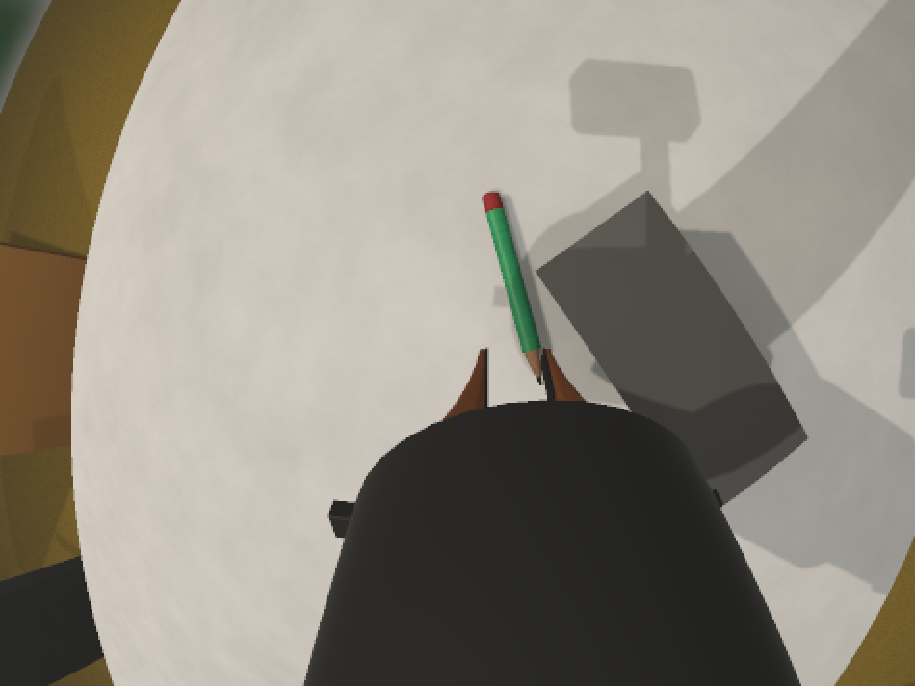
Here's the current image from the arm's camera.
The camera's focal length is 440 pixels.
### How far are the tips of the gripper jaws from the block at column 675, row 343, in centimetres? Leave out the unit.
6.0

### Lateral offset, tool tip to the surface at column 825, row 105, in centimetres? Leave out the unit. Positive means right.
19.1

### How much must you move, and which ways, to put your fingers on the surface at column 291, row 12, in centimetres? Leave out the unit. Count right and down and forward as positive.
(-16.4, -18.6, 19.0)

